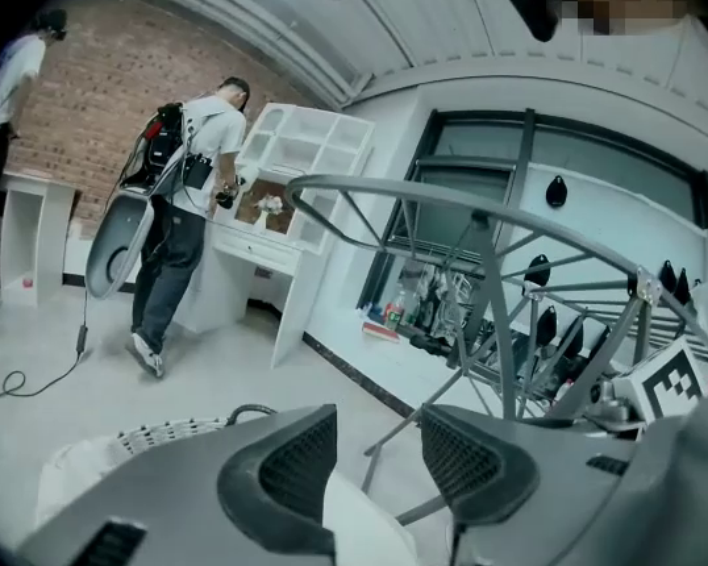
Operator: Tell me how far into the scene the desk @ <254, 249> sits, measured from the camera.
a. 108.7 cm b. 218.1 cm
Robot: a
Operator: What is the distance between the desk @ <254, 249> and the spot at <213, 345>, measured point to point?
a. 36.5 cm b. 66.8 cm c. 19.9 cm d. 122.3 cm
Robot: b
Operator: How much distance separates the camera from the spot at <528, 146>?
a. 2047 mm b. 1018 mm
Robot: b
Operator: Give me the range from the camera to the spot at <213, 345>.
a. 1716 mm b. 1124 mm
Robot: b
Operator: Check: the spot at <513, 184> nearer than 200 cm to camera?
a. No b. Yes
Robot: b
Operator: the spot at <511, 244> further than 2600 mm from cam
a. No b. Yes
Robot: a
